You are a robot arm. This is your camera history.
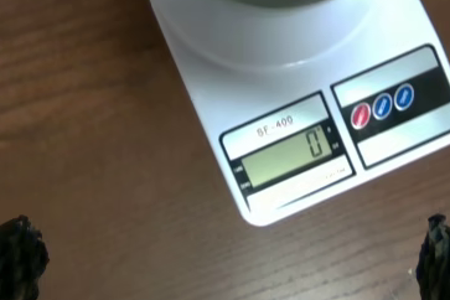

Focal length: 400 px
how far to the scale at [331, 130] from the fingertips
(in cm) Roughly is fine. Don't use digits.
Sixteen centimetres
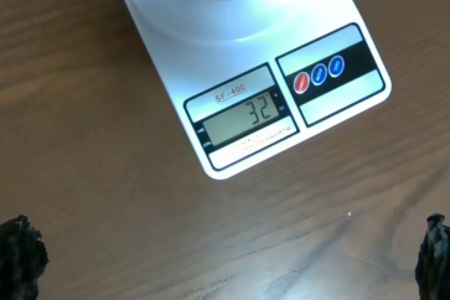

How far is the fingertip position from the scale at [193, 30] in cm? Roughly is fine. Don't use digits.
Twenty centimetres
